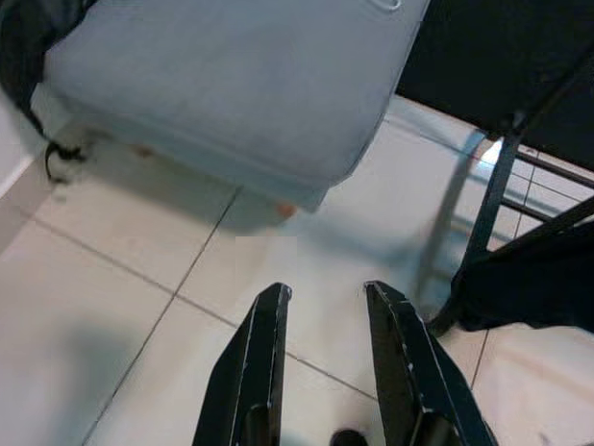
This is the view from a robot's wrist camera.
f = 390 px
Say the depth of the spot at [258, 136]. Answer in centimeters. around 48.0 cm
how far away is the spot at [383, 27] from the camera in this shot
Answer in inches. around 21.5 in
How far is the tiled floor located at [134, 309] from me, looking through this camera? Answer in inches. around 29.3 in
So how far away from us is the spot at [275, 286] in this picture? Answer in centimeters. around 10.5 cm
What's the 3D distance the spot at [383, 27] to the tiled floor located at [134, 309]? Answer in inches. around 25.7 in
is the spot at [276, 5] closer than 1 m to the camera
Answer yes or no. yes
